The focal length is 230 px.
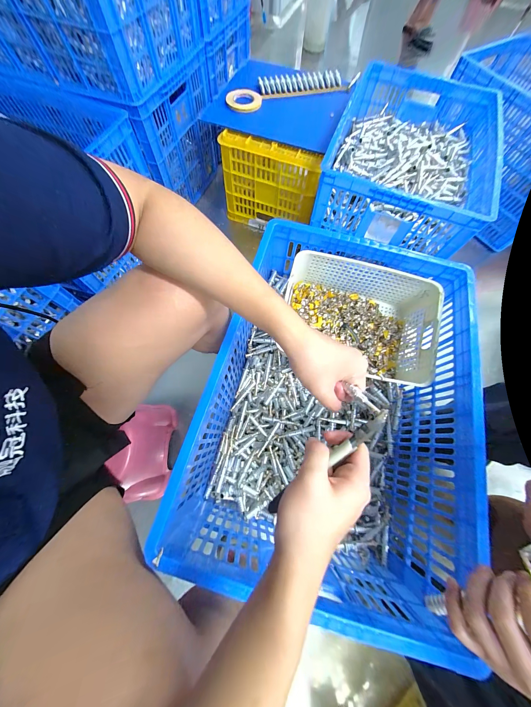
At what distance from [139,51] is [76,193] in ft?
2.82

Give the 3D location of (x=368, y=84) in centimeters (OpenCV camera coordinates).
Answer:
(38.2, -99.5, 84.1)

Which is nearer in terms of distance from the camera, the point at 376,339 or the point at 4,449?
the point at 4,449

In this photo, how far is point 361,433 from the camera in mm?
231

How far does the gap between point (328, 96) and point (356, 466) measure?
1.29m

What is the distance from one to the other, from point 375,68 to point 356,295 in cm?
87.5

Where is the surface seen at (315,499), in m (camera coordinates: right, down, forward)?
(0.044, 0.128, 0.200)

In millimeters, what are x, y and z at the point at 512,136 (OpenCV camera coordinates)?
(855, -753, 789)

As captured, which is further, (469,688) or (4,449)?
(469,688)

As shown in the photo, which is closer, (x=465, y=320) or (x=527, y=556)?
(x=527, y=556)

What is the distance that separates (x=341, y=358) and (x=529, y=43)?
1.65m

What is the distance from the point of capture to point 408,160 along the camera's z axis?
0.73 m

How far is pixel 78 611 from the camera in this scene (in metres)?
0.23

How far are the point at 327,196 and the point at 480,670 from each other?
0.93 meters

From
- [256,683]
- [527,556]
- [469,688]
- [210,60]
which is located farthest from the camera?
[210,60]

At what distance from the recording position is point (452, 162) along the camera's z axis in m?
0.74

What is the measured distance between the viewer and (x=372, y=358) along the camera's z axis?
603 millimetres

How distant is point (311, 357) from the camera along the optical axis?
26.8 centimetres

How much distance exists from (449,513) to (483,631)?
21.8 centimetres

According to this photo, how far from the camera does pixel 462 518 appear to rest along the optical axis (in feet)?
1.16

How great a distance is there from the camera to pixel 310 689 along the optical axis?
0.57 m

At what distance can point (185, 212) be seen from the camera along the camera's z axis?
9.97 inches

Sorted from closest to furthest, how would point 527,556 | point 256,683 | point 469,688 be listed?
point 256,683 < point 527,556 < point 469,688
